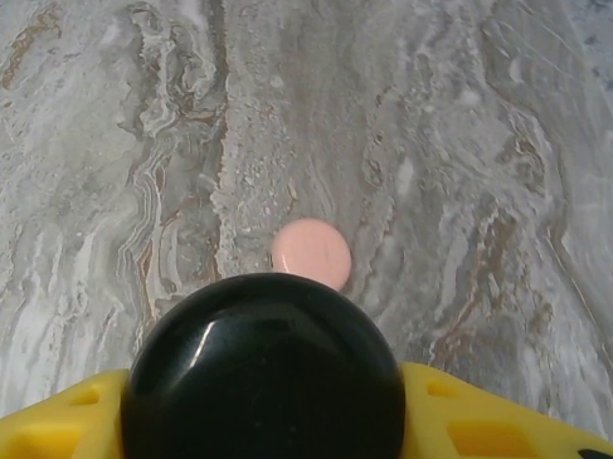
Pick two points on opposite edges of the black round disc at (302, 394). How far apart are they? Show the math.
Actual span ≈ 4.6 cm
Edge pixels: (123, 394), (403, 394)
Span in the image = 403 - 123 = 280 px
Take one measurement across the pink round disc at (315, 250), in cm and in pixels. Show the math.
Actual span ≈ 4.7 cm
Edge pixels: (274, 238), (350, 261)
Span in the image = √((350 - 274)² + (261 - 238)²) = 79 px
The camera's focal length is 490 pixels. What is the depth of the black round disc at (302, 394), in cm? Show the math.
Depth = focal length × actual span / span in the image = 490 × 4.6 / 280 = 8.1 cm
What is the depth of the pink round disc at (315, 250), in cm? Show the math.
Depth = focal length × actual span / span in the image = 490 × 4.7 / 79 = 29.2 cm
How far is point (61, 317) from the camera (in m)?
0.251
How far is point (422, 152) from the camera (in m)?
0.367
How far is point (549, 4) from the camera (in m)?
0.493
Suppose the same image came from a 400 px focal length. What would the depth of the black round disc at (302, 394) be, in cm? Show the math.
Depth = focal length × actual span / span in the image = 400 × 4.6 / 280 = 6.6 cm
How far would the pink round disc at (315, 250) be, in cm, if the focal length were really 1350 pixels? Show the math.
Depth = focal length × actual span / span in the image = 1350 × 4.7 / 79 = 80.3 cm
